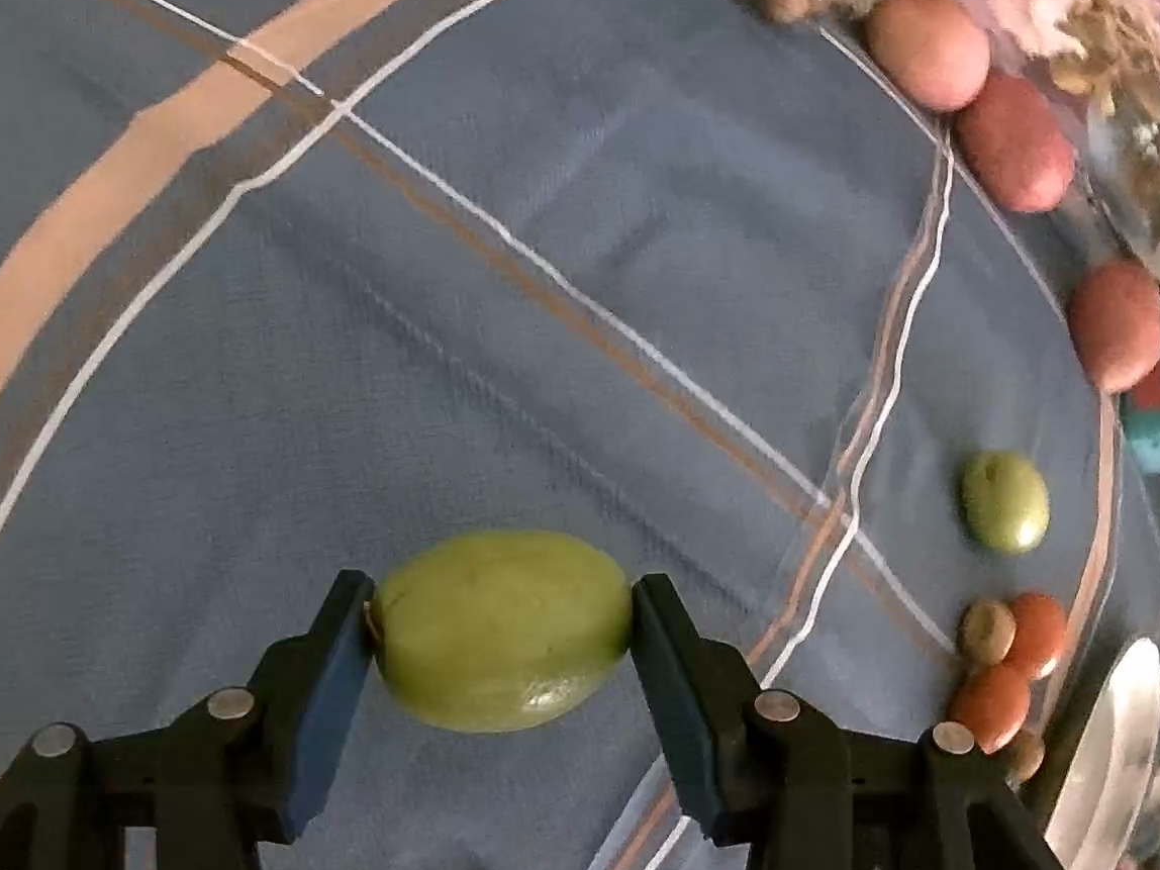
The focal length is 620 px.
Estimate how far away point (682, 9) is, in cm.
20.7
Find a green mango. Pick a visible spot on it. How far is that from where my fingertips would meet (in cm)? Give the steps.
Where the fingertips would meet: pixel (493, 581), depth ≈ 13.1 cm
Green mango: pixel (503, 627), depth ≈ 10.0 cm
Forward = object depth - fingertip depth = 10.0 - 13.1 = -3.1 cm
Right of the fingertips ≈ 0.2 cm
Down from the fingertips ≈ 0.0 cm
Straight-line distance = √(forward² + right² + down²) = √((-3.1)² + 0.2² + 0.0²) = 3.1 cm
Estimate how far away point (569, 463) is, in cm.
15.8
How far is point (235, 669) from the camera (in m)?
0.128
